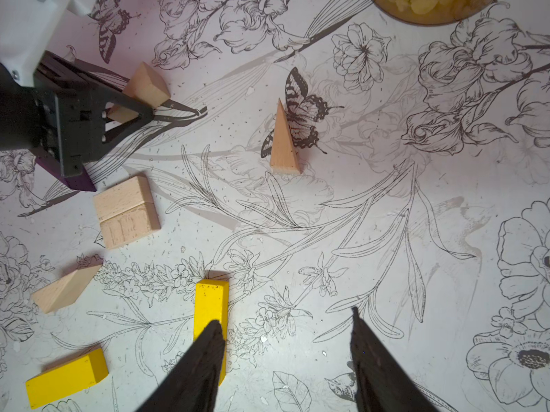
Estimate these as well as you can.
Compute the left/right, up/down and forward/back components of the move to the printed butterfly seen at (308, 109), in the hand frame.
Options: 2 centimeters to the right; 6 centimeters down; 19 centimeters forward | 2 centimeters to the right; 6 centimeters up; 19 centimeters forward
2 centimeters to the right; 6 centimeters up; 19 centimeters forward
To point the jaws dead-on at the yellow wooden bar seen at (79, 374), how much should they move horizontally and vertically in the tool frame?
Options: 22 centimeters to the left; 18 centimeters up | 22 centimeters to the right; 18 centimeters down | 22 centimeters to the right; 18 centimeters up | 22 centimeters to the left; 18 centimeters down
22 centimeters to the left; 18 centimeters down
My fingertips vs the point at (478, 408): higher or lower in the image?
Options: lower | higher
higher
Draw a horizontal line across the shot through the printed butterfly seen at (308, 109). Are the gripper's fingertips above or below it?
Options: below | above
below
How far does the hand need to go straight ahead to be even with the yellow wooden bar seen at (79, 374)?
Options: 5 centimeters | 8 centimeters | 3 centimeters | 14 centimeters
8 centimeters
